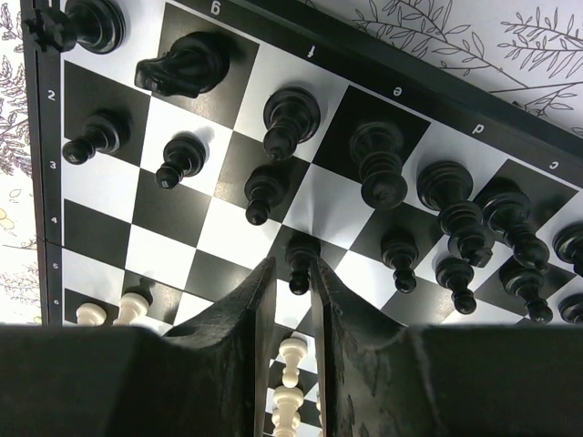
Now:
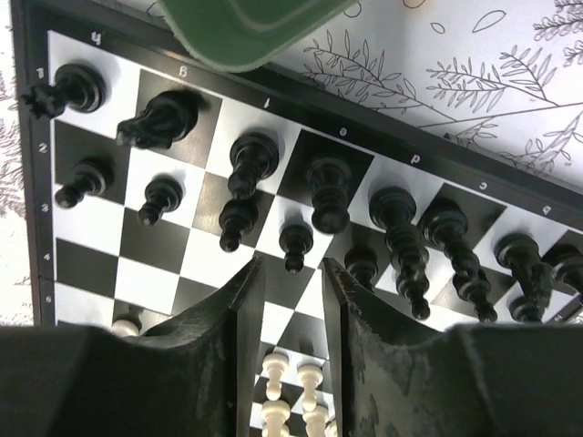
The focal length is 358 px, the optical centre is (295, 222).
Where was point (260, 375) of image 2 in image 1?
[276, 360]
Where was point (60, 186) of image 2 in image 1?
[69, 139]
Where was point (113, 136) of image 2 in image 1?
[131, 83]
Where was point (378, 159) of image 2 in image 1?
[434, 127]
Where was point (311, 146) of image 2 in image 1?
[357, 106]
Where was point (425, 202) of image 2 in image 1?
[483, 181]
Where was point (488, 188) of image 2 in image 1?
[559, 169]
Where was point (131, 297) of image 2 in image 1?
[143, 268]
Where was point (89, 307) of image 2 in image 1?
[98, 277]
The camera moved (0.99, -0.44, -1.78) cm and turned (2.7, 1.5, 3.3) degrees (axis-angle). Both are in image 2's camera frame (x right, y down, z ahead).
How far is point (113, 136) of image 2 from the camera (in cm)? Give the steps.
Match in image 1: (131, 83)
Lens distortion: small
Without the rotation = (131, 83) rotated by (-2.7, -1.5, -3.3) degrees = (115, 110)
Disparity in y = 110 − 136 = -26 px
Pixels from centre = 110 − 222 = -112 px
Depth = (focal length × move down − pixels from centre × move ahead) / disparity = (358 × (-0.44) − (-112) × (-1.78)) / (-26) = (-157.52 − 199.36) / (-26) = -356.88 / (-26) = 13.7 cm
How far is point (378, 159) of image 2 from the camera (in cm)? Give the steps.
Match in image 1: (434, 127)
Lens distortion: small
Without the rotation = (434, 127) rotated by (-2.7, -1.5, -3.3) degrees = (417, 138)
Disparity in x = 417 − 378 = 39 px
Pixels from centre = 417 − 295 = 122 px
Depth = (focal length × move right − pixels from centre × move ahead) / disparity = (358 × 0.99 − 122 × (-1.78)) / 39 = (354.42 − (-217.16)) / 39 = 571.58 / 39 = 14.7 cm
